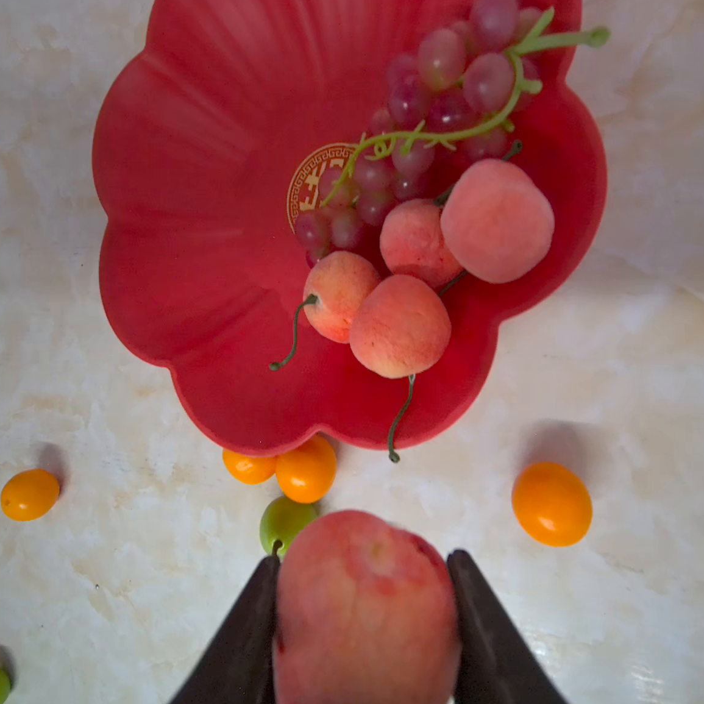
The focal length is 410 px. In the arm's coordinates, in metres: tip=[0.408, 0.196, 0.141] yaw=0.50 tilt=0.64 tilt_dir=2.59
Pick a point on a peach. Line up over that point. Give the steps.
Peach: at (367, 647)
Where the gripper would land: (361, 575)
Offset right in the image: about 0.009 m
Offset up in the image: about 0.000 m
Image right, in the arm's axes = (cos(yaw), sin(yaw)) = (cos(0.50), sin(0.50)) = (0.878, 0.479)
Image up, in the arm's axes = (-sin(yaw), cos(yaw)) = (-0.479, 0.878)
Move = offset right * image right + offset up * image up = 0.009 * (0.878, 0.479) + 0.000 * (-0.479, 0.878) = (0.008, 0.004) m
New position = tip + move = (0.408, 0.196) + (0.008, 0.004) = (0.416, 0.200) m
Length of the move = sqrt(0.008^2 + 0.004^2) = 0.009 m
Already lined up (within 0.02 m)? 0.009 < 0.02, so yes
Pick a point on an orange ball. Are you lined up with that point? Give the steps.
Orange ball: at (550, 494)
Where the gripper would land: (361, 575)
Offset right in the image: about 0.048 m
Offset up in the image: about -0.004 m
Image right, in the arm's axes = (cos(yaw), sin(yaw)) = (cos(0.50), sin(0.50)) = (0.878, 0.479)
Image up, in the arm's axes = (-sin(yaw), cos(yaw)) = (-0.479, 0.878)
Move = offset right * image right + offset up * image up = 0.048 * (0.878, 0.479) + (-0.004) * (-0.479, 0.878) = (0.044, 0.019) m
New position = tip + move = (0.408, 0.196) + (0.044, 0.019) = (0.452, 0.215) m
Length of the move = sqrt(0.044^2 + 0.019^2) = 0.048 m
Lined up (within 0.02 m)? 0.048 >= 0.02, so no
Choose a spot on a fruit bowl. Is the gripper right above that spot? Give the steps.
Fruit bowl: at (245, 98)
Where the gripper would land: (361, 575)
Offset right in the image: about -0.110 m
Offset up in the image: about 0.195 m
Image right, in the arm's axes = (cos(yaw), sin(yaw)) = (cos(0.50), sin(0.50)) = (0.878, 0.479)
Image up, in the arm's axes = (-sin(yaw), cos(yaw)) = (-0.479, 0.878)
Move = offset right * image right + offset up * image up = -0.110 * (0.878, 0.479) + 0.195 * (-0.479, 0.878) = (-0.190, 0.119) m
New position = tip + move = (0.408, 0.196) + (-0.190, 0.119) = (0.218, 0.315) m
Length of the move = sqrt((-0.190)^2 + 0.119^2) = 0.224 m
Lined up (within 0.02 m)? 0.224 >= 0.02, so no
